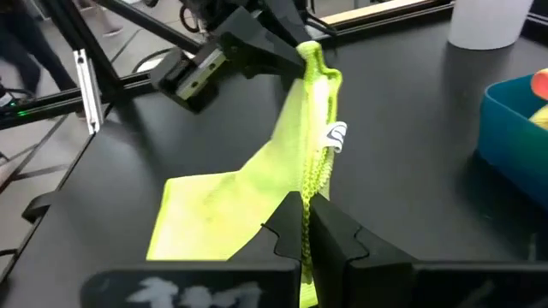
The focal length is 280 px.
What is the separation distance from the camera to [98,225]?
29.5 centimetres

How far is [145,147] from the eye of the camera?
384mm

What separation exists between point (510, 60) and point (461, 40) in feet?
0.269

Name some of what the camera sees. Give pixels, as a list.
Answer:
- lime green towel [291,162]
- small white tag [336,138]

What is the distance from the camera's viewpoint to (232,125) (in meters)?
0.385

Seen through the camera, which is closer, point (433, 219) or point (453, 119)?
point (433, 219)

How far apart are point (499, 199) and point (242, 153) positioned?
25.6 cm

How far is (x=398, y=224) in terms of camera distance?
23.5cm

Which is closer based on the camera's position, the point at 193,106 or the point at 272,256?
the point at 272,256

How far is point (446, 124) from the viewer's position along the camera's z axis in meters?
0.308

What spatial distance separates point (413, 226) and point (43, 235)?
376 millimetres

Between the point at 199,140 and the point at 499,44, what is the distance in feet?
1.505

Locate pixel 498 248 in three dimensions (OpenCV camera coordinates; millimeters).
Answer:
(168, 70, 206)

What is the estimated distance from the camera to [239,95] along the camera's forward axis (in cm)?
43.9

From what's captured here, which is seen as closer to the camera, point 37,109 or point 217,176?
point 217,176

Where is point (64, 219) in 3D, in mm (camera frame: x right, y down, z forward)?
(-238, 73, 311)

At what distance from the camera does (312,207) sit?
0.089m

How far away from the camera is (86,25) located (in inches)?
18.19
